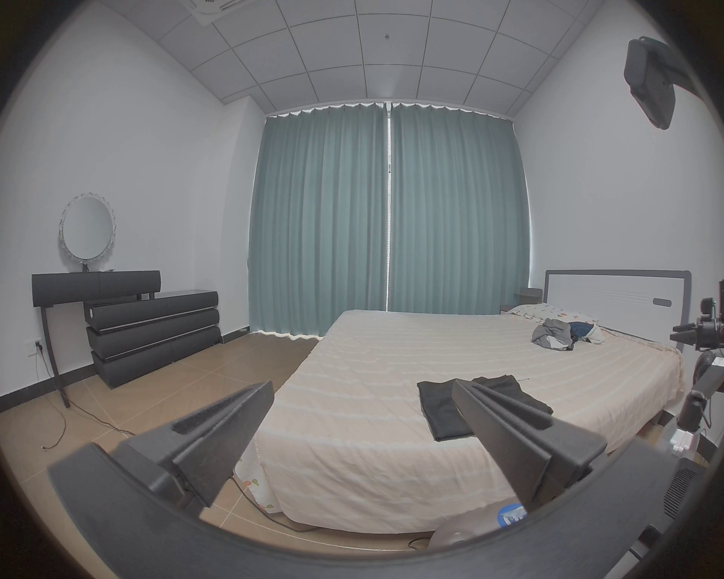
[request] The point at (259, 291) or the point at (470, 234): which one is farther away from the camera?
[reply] My answer is the point at (259, 291).
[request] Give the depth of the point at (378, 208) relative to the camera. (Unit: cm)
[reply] Depth: 196 centimeters.
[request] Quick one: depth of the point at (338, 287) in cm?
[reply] It's 208 centimeters away.
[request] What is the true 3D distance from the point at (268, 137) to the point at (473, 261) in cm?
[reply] Best guess: 294 centimeters.
